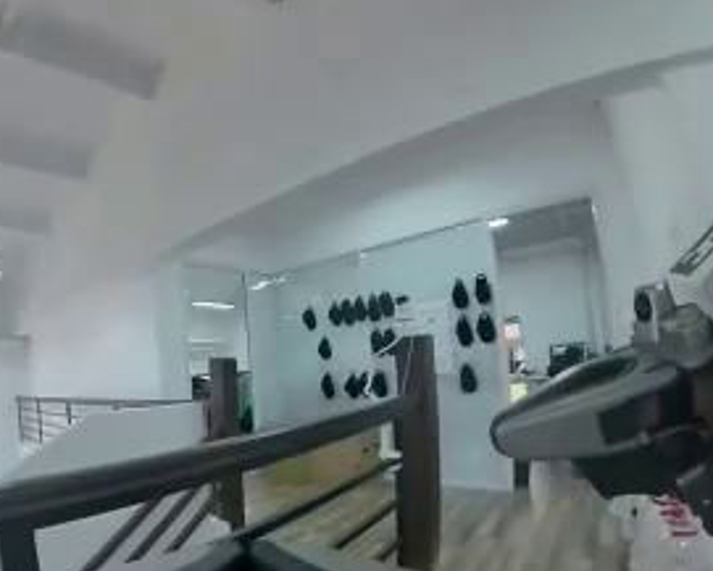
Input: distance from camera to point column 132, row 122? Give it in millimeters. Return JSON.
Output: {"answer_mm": 3302}
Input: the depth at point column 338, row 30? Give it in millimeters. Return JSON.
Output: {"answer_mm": 2228}
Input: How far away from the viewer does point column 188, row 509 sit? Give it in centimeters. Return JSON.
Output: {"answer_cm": 208.1}
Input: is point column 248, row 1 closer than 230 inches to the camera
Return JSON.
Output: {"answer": true}
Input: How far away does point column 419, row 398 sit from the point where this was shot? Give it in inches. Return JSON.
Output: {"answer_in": 68.4}
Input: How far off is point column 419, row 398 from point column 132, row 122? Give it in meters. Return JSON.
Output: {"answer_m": 3.493}
